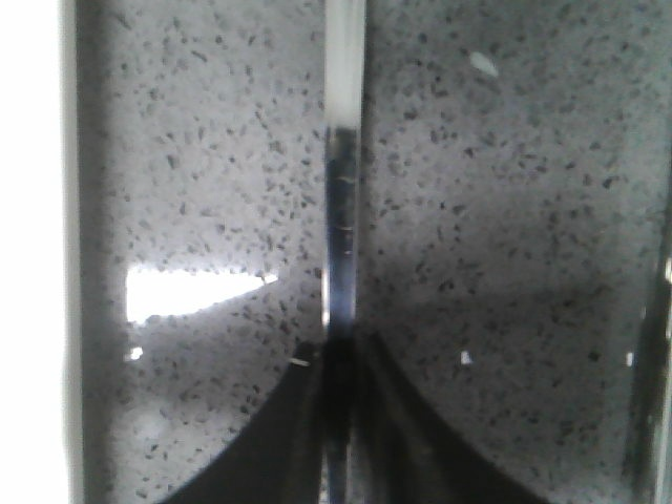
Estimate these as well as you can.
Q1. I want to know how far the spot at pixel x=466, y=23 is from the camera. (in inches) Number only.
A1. 4.6

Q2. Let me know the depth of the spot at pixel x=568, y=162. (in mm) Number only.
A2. 119

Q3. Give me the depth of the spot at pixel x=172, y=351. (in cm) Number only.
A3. 12.6

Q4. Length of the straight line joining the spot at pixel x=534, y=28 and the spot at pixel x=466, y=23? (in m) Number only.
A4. 0.015

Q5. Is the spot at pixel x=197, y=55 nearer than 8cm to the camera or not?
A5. no

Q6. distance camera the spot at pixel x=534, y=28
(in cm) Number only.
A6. 11.6

